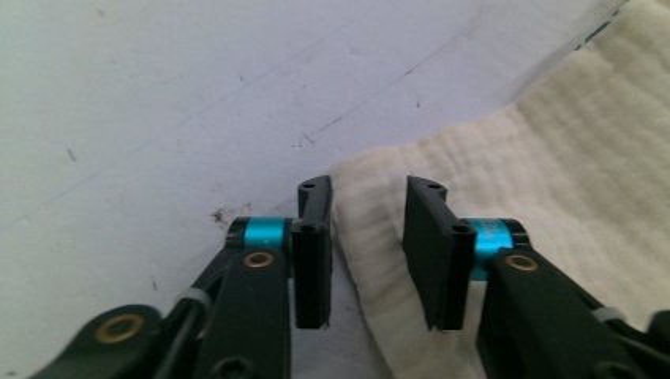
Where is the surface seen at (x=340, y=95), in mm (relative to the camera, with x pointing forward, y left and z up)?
(138, -2, 38)

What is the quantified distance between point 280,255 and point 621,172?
0.434 ft

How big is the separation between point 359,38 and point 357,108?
0.04 m

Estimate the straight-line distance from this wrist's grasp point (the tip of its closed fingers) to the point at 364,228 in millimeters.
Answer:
18

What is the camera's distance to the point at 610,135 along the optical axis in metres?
0.13

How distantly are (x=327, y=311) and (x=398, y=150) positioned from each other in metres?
0.06

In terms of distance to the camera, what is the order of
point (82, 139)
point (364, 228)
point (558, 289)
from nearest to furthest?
point (558, 289), point (364, 228), point (82, 139)

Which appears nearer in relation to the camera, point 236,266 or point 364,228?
point 236,266

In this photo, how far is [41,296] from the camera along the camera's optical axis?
99 mm

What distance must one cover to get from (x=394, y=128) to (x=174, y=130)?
0.269 feet

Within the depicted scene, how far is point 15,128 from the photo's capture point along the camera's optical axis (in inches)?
4.76

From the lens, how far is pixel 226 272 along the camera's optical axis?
0.07 meters

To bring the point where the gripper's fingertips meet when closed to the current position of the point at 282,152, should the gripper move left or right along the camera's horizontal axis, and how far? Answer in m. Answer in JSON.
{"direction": "left", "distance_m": 0.029}

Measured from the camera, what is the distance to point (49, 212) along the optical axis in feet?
0.36

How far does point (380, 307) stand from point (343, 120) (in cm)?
7.1

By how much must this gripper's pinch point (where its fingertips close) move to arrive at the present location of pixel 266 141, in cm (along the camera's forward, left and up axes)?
(1.3, 3.5, 2.5)

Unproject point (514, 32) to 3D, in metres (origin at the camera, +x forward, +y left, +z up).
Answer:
(0.161, -0.085, 0.075)

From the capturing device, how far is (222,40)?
14.6 centimetres

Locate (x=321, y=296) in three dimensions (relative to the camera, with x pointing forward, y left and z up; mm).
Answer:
(75, 3, -23)

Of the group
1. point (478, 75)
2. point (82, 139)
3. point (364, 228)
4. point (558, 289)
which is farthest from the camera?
point (478, 75)

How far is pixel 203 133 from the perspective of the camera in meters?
0.13

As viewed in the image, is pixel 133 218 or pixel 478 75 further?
pixel 478 75

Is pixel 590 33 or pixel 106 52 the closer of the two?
pixel 106 52

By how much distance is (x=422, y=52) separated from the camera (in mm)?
151

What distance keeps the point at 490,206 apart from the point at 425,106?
5.3 centimetres

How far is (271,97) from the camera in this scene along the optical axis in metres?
0.14

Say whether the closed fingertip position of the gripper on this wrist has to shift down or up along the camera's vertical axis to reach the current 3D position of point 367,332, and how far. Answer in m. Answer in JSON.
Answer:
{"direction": "down", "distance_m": 0.035}
